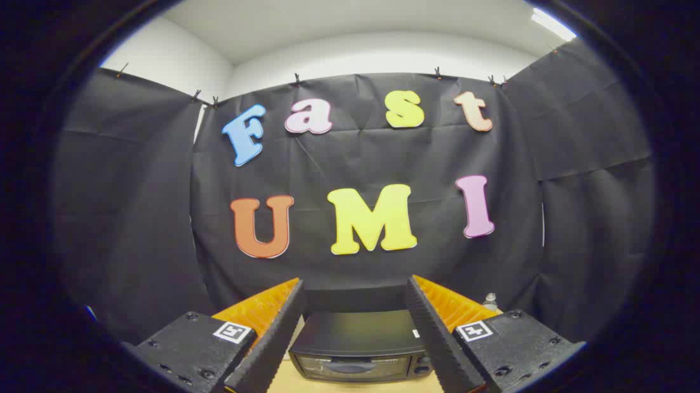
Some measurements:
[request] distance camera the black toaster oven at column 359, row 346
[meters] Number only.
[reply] 0.317
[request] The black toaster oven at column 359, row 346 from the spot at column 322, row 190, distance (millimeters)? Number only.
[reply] 625
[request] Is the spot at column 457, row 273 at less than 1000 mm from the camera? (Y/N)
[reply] Y
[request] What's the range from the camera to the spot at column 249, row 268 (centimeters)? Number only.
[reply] 73.6
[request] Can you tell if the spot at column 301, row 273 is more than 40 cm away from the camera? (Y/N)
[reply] Y
